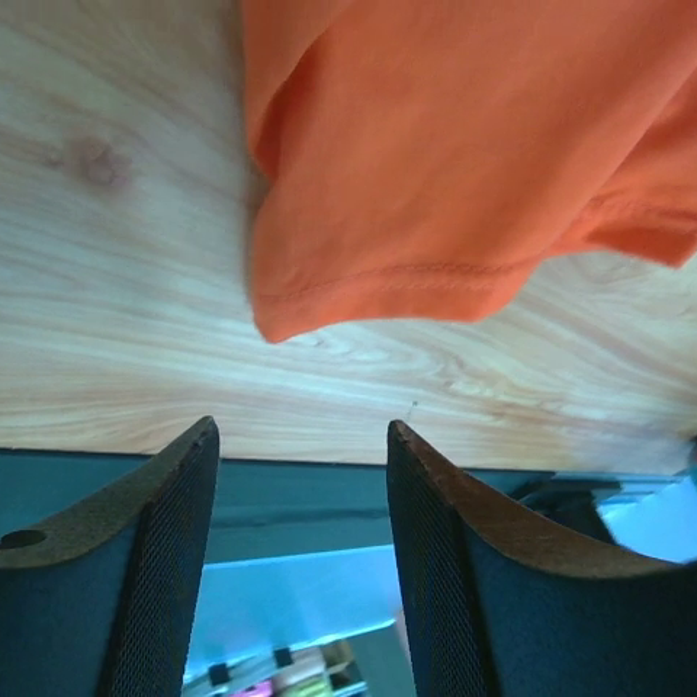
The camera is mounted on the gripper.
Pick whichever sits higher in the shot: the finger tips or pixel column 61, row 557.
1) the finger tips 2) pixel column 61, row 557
1
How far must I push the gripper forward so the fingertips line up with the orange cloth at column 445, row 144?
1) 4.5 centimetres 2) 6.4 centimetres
1
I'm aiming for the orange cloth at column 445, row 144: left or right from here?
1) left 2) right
2
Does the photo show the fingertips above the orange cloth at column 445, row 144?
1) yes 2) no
2
